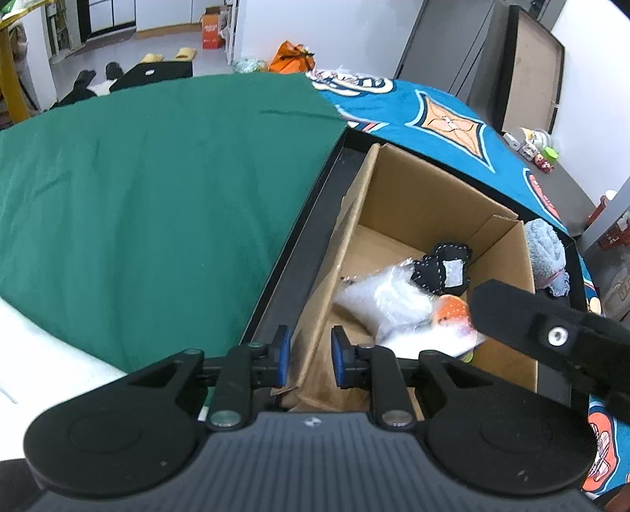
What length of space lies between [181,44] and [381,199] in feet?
6.92

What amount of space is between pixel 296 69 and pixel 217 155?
40.08 inches

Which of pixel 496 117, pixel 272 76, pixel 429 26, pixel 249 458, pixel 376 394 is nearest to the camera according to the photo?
pixel 249 458

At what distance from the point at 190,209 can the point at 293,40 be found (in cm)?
128.6

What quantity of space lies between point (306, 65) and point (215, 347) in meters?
1.25

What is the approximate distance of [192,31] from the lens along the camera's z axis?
160.9cm

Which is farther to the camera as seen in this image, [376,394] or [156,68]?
[156,68]

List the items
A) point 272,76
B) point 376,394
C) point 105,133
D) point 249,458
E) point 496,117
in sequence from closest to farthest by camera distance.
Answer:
point 249,458 → point 376,394 → point 105,133 → point 272,76 → point 496,117

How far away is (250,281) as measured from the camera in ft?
0.78

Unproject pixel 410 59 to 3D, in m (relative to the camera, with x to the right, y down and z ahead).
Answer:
(0.539, -1.099, 1.245)

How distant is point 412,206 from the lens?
239 mm

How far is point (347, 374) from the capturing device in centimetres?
9.6

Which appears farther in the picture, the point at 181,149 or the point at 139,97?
the point at 139,97

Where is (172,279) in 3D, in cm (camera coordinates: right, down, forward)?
(-11.7, 1.5, 22.7)

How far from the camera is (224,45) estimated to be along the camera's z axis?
144.0 centimetres

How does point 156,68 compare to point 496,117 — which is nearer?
point 496,117

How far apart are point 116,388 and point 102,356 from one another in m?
0.17

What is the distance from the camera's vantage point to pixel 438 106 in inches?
19.48

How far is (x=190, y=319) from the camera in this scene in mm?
212

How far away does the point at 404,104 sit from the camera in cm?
46.7

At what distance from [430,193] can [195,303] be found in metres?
0.21

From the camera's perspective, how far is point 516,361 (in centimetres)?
15.8

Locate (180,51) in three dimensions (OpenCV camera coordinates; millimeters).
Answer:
(-768, -1236, 1263)
